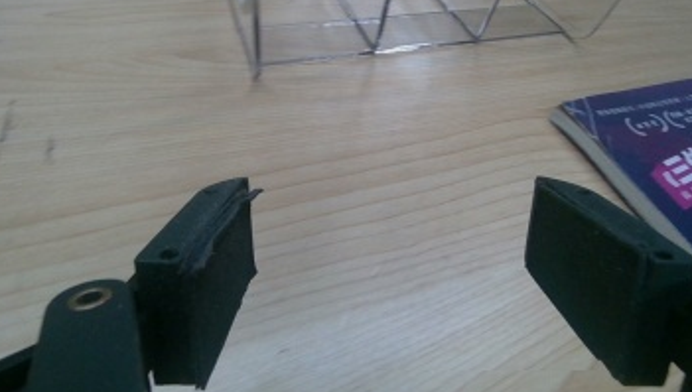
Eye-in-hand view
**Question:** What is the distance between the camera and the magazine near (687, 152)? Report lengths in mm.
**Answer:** 240 mm.

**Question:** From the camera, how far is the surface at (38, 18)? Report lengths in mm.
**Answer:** 258 mm.

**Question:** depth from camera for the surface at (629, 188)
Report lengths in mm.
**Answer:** 218 mm.

